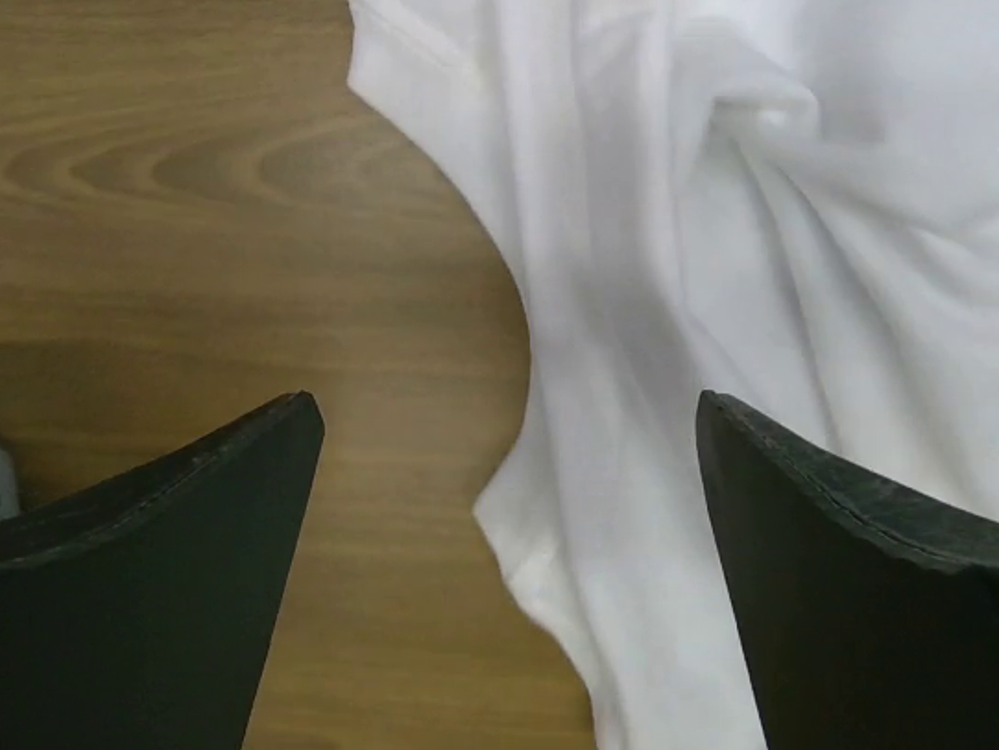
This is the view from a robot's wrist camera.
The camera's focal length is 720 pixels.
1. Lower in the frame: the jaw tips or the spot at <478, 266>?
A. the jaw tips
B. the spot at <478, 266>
A.
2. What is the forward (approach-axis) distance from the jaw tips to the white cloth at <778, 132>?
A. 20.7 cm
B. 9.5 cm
B.
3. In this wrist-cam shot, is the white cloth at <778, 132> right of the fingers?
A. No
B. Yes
B.
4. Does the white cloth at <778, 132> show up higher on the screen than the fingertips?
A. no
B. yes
B.
